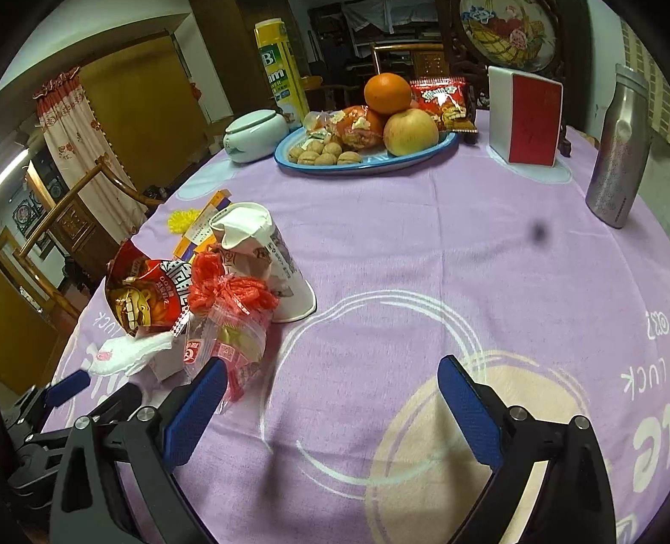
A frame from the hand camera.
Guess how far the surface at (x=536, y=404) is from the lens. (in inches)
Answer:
4.5 in
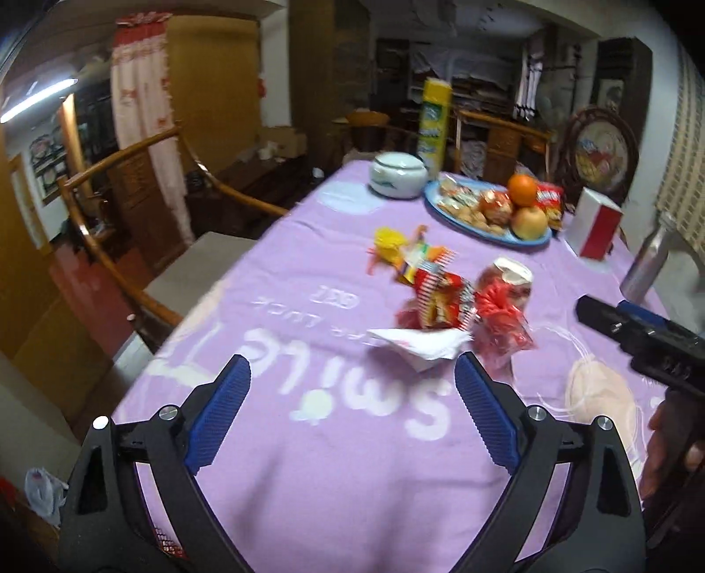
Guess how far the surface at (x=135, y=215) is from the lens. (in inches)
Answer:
26.6 in
